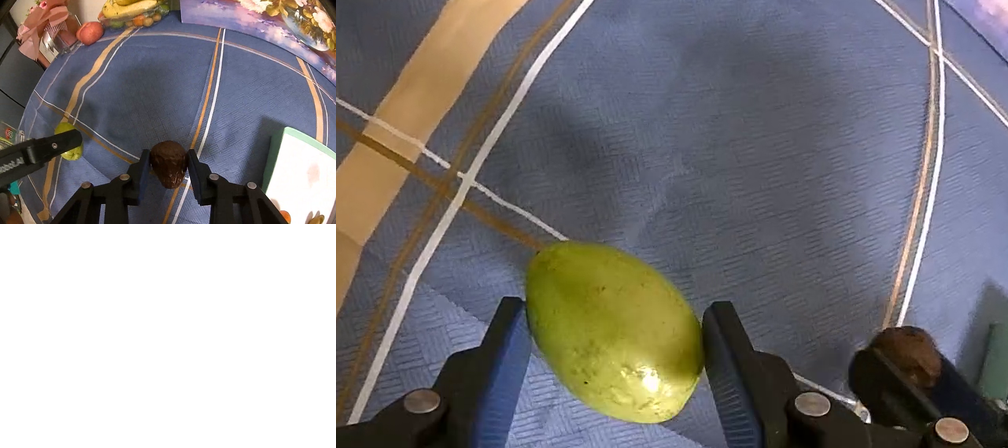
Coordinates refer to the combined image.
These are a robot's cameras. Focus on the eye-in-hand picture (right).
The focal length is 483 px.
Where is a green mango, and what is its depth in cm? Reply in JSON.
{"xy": [613, 333], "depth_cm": 10.3}
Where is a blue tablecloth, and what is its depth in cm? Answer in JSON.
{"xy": [680, 37], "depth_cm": 20.3}
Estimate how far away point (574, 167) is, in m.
0.175
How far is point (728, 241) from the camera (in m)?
0.182
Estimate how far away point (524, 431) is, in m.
0.145
